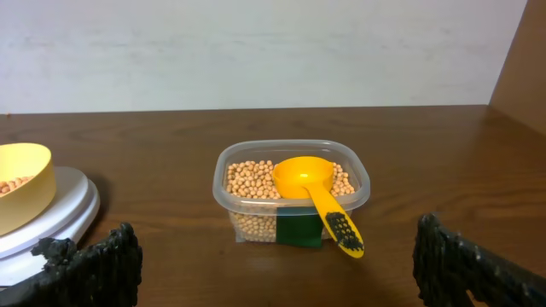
Sideways distance, fingertips to the pale yellow-green bowl seen at [26, 157]? Answer in a sentence.
Compared with the fingertips, the pale yellow-green bowl seen at [26, 157] sits off to the side by 28.8 cm left.

am i left of the white scale seen at [63, 222]
Write 1 for yes and 0 for no.
0

The yellow scoop seen at [304, 173]: still ahead of the fingertips after they advance 28 cm in the direction they face? Write 1 for yes and 0 for no.
0

Compute the distance along the gripper's forward axis from the finger tips to the white scale seen at [63, 222]. Answer in a sentence.
In the pointing direction, the distance still to close between the jaws and the white scale seen at [63, 222] is 15.6 cm.

Figure out whether the yellow scoop seen at [304, 173] lies left or right of the hand. Answer in a sentence.
For alignment with the yellow scoop seen at [304, 173], the direction of travel is right.

